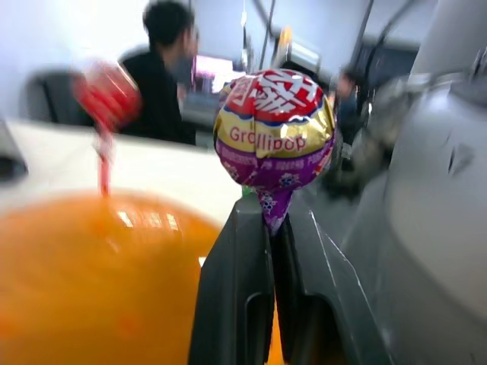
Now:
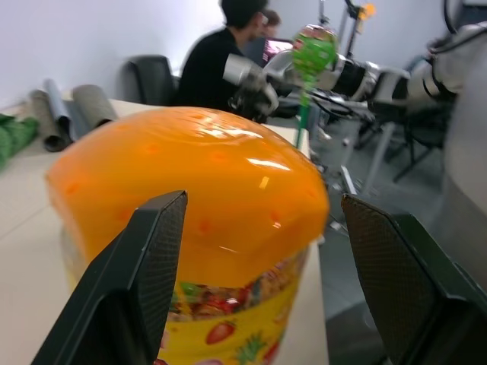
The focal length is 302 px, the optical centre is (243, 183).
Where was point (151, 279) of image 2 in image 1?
on the gripper
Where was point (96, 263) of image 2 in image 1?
on the gripper
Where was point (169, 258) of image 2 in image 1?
on the gripper
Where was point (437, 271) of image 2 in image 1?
on the gripper
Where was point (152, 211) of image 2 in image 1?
on the gripper
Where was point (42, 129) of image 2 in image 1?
out of view
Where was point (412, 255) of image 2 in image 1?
on the gripper
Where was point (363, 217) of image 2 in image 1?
on the gripper
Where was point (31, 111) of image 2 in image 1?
out of view
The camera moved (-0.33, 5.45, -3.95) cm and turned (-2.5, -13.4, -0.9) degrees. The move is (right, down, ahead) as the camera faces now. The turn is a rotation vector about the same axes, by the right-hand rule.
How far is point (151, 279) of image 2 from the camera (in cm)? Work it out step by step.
In image 1: it moves with the camera, so can't triangulate
Depth by eye ≈ 6.7 cm
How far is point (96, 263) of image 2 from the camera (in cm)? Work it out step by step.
In image 1: it moves with the camera, so can't triangulate
Depth by eye ≈ 6.4 cm
